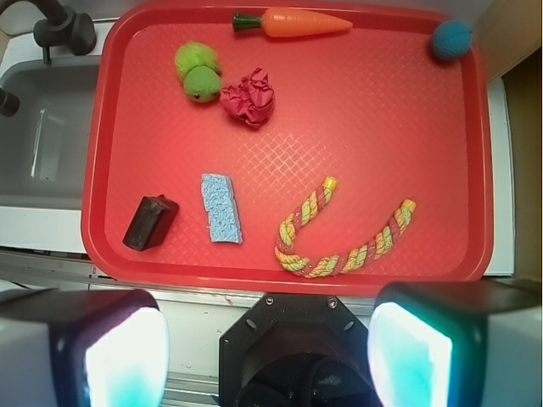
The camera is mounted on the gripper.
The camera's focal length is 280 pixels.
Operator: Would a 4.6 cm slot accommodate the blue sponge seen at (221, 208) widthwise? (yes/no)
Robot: Yes.
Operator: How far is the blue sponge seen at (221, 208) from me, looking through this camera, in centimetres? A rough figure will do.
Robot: 27 cm.
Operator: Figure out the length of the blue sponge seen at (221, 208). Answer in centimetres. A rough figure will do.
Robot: 7 cm.
